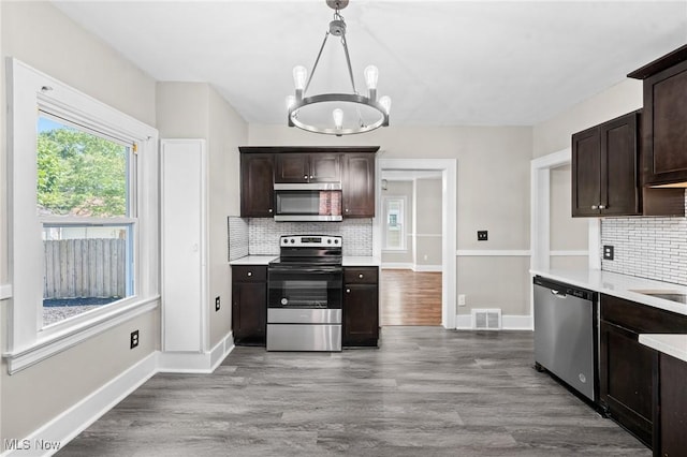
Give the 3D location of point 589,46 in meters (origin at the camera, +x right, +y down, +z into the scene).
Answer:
(1.66, -1.22, 2.56)

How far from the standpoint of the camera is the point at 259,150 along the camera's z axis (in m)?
4.24

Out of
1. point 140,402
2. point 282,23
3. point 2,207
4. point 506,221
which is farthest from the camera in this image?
point 506,221

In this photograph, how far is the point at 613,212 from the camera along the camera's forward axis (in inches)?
110

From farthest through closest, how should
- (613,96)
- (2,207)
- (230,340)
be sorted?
1. (230,340)
2. (613,96)
3. (2,207)

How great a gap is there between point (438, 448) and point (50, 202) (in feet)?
8.63

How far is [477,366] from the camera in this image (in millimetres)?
3396

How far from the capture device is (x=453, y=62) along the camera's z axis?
111 inches

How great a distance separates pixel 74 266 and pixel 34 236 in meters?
0.48

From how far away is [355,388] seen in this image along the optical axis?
116 inches

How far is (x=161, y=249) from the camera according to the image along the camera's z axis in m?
3.22

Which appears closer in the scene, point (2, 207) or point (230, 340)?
point (2, 207)

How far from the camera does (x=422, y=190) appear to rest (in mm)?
9445

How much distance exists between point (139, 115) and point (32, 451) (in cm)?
229

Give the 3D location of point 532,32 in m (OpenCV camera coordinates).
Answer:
(1.18, -1.22, 2.36)

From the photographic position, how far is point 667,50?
104 inches

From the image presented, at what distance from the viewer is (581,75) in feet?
10.0

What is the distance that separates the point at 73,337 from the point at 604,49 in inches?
153

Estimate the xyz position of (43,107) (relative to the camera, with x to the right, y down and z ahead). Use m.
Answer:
(-1.65, -0.66, 2.09)

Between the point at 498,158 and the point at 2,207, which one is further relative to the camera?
the point at 498,158

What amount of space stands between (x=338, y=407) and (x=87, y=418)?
1592 millimetres

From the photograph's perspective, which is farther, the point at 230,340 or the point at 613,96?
the point at 230,340

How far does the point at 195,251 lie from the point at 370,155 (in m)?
2.11
